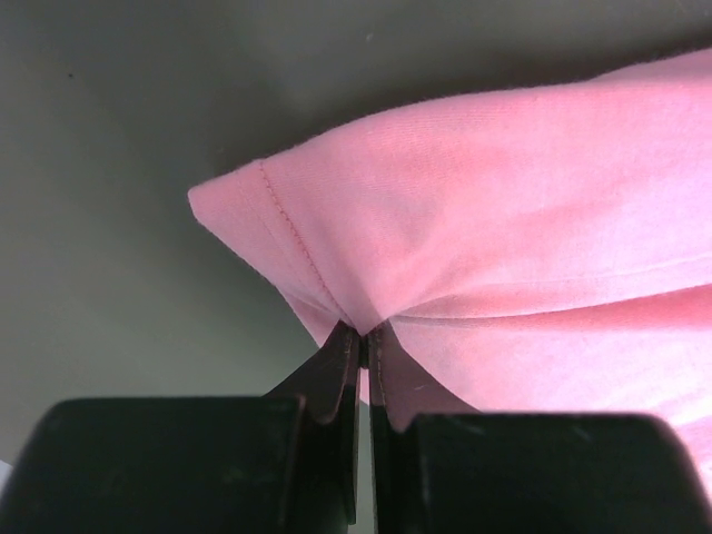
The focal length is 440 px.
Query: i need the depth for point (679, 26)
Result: around 9.1 centimeters
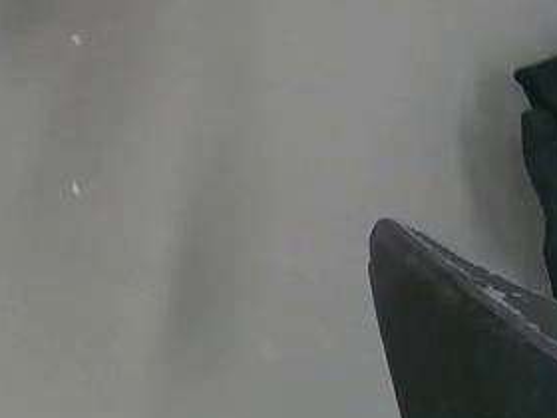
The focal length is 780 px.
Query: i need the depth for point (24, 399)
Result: around 33.7 centimeters
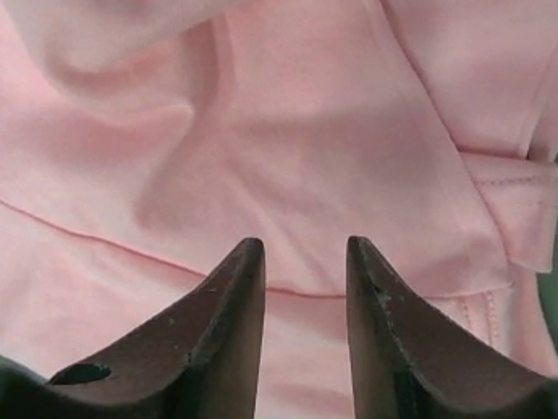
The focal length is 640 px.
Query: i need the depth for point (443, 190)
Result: around 16.5 centimeters
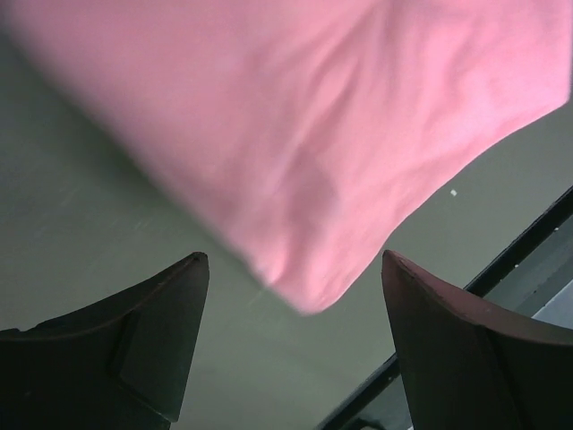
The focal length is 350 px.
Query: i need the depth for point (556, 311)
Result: around 44.2 centimeters
